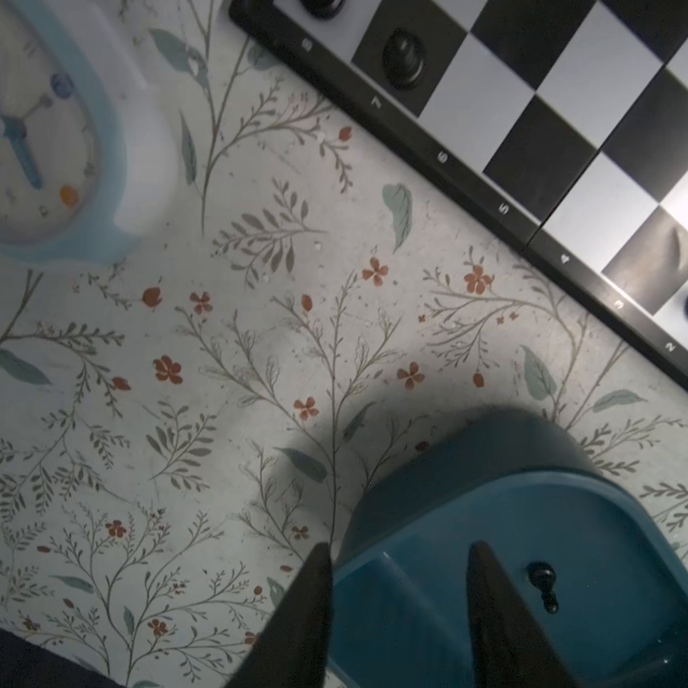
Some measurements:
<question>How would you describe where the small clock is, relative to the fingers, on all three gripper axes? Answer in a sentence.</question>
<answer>14.3 cm to the left, 9.7 cm up and 11.1 cm forward to get there.</answer>
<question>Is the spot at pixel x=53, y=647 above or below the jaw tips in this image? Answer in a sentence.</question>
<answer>In the image, the spot at pixel x=53, y=647 is below the jaw tips.</answer>
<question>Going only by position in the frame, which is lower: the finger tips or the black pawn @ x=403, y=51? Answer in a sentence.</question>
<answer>The finger tips are lower in the frame.</answer>
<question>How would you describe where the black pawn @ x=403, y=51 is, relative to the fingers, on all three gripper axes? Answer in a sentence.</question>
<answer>0.4 cm to the right, 11.5 cm up and 11.2 cm forward to get there.</answer>
